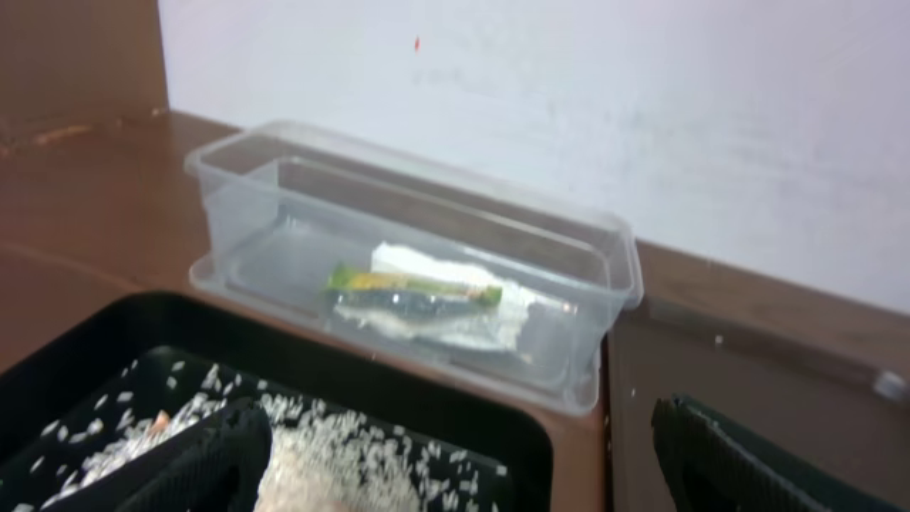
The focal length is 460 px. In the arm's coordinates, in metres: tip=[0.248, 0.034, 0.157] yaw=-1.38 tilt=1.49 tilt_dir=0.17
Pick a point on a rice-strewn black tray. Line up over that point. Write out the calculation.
Rice-strewn black tray: at (157, 329)
Where the gripper would land: below the image
Error right in the image ~ -0.164 m
Error up in the image ~ 0.166 m
Image right, in the arm's axes = (cos(yaw), sin(yaw)) = (cos(-1.38), sin(-1.38)) = (0.190, -0.982)
Image up, in the arm's axes = (-sin(yaw), cos(yaw)) = (0.982, 0.190)
Move = error right * image right + error up * image up = -0.164 * (0.190, -0.982) + 0.166 * (0.982, 0.190) = (0.132, 0.193) m
Goal = tip + move = (0.248, 0.034) + (0.132, 0.193) = (0.380, 0.227) m
Distance to move = sqrt(0.132**2 + 0.193**2) = 0.234 m
Lined up before the move (within 0.02 m)? 0.234 >= 0.02, so no
